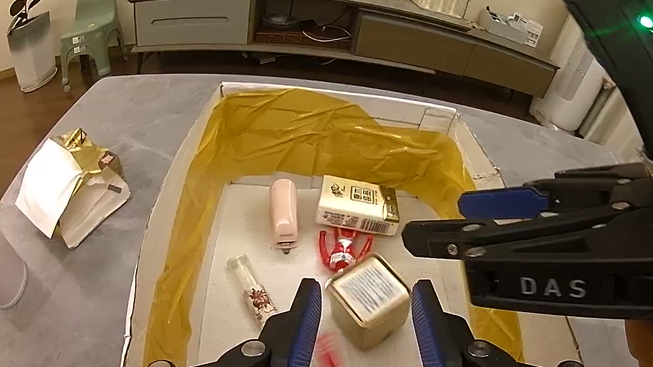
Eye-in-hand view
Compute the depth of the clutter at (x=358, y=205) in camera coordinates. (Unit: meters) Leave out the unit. 0.290
